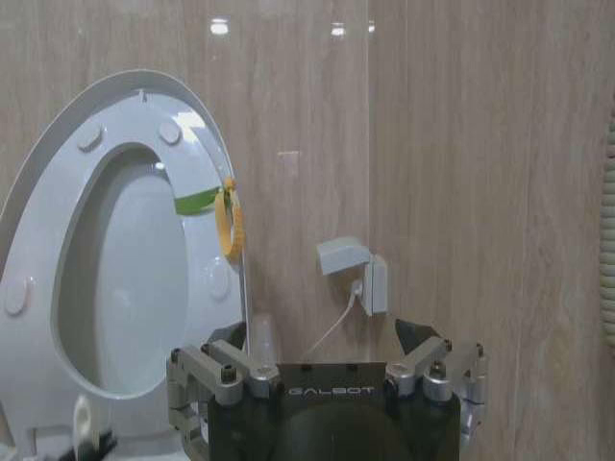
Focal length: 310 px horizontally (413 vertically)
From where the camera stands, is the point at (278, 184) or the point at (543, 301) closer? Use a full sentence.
Measured from the camera, the closer of the point at (278, 184) and the point at (543, 301) is the point at (543, 301).

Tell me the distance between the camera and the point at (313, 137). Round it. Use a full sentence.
The distance from the camera to the point at (313, 137) is 78cm.

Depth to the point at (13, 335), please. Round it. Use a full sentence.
Along the camera's viewing axis, the point at (13, 335) is 44cm out.

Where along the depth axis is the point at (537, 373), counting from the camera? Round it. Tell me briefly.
The camera is separated from the point at (537, 373) by 29cm.

